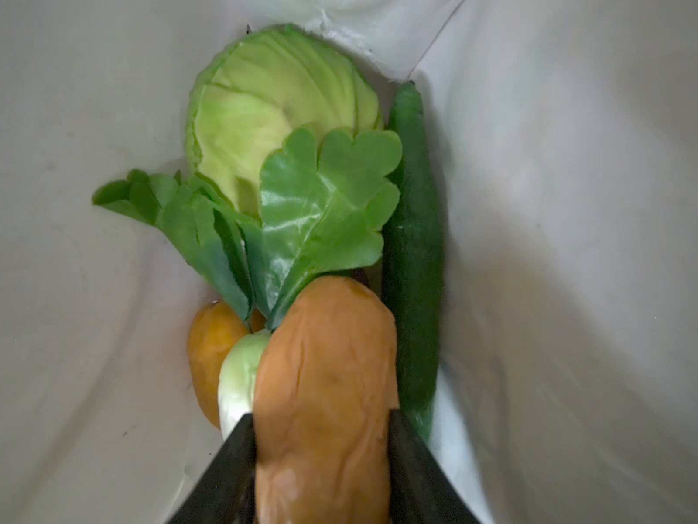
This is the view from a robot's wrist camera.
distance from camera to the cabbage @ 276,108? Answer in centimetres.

10.2 centimetres

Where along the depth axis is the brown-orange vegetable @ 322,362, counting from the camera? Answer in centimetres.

8.0 centimetres

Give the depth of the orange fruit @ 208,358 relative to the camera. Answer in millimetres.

142 millimetres

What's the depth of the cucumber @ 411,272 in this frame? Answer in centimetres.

12.3 centimetres

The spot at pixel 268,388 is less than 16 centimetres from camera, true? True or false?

True

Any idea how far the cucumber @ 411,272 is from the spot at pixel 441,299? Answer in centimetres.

2.1 centimetres

